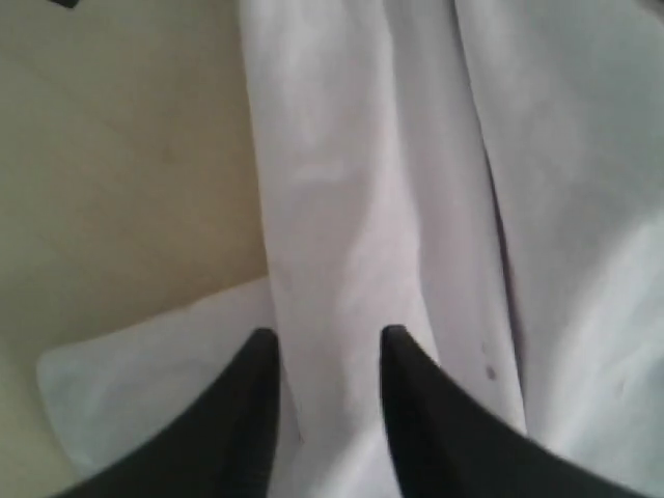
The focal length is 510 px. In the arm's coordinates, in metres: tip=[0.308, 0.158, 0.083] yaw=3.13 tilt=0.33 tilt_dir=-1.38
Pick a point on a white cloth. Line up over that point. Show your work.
White cloth: pixel (377, 121)
Spot straight below the gripper: (344, 305)
Error right in the image ≈ 0.011 m
Error up in the image ≈ 0.073 m
Image right, in the arm's axes = (cos(yaw), sin(yaw)) = (cos(3.13), sin(3.13)) = (-1.000, 0.012)
Image up, in the arm's axes = (-sin(yaw), cos(yaw)) = (-0.012, -1.000)
Move = error right * image right + error up * image up = 0.011 * (-1.000, 0.012) + 0.073 * (-0.012, -1.000) = (-0.012, -0.073) m
Goal = tip + move = (0.308, 0.158) + (-0.012, -0.073) = (0.296, 0.085) m
Distance to move = sqrt((-0.012)^2 + (-0.073)^2) = 0.074 m
Lined up before the move (within 0.02 m)? 0.074 >= 0.02, so no
